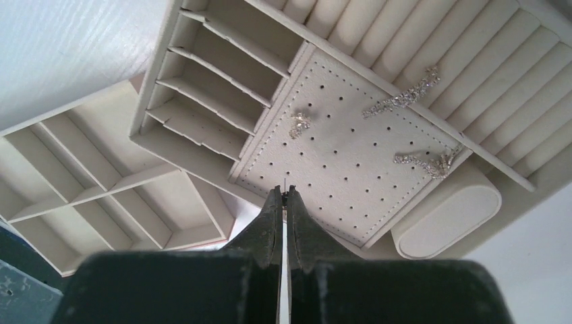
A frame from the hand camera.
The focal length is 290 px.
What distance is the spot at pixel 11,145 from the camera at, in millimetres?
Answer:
Approx. 250 mm
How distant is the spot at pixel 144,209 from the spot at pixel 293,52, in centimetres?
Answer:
Approx. 22.3 cm
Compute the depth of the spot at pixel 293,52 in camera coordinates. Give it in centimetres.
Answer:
Approx. 17.6 cm
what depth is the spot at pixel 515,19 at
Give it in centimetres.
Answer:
Approx. 13.5 cm
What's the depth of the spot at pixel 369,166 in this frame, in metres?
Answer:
Approx. 0.176 m
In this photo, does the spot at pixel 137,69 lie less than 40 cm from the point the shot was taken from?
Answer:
Yep
